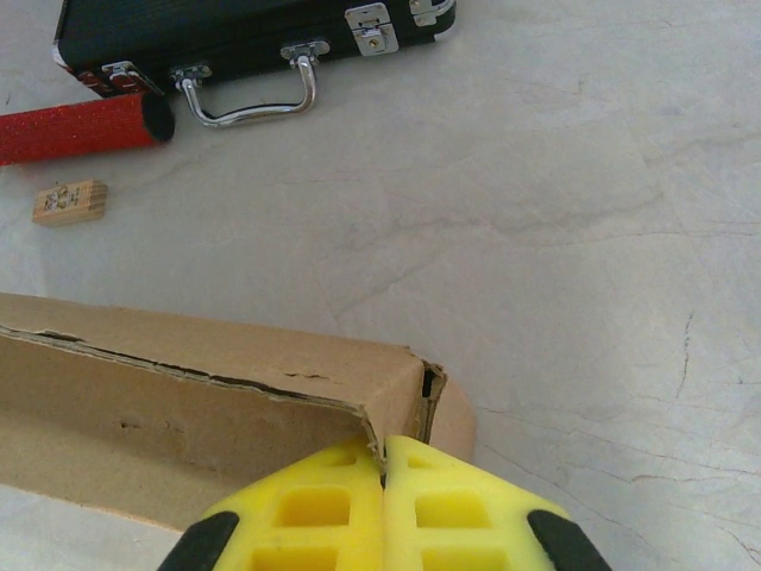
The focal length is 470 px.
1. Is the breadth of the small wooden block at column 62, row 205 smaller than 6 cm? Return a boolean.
True
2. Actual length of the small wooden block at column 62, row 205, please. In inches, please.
2.4 in
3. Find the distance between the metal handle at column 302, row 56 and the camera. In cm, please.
31.7 cm
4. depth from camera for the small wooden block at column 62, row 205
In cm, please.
37.3 cm
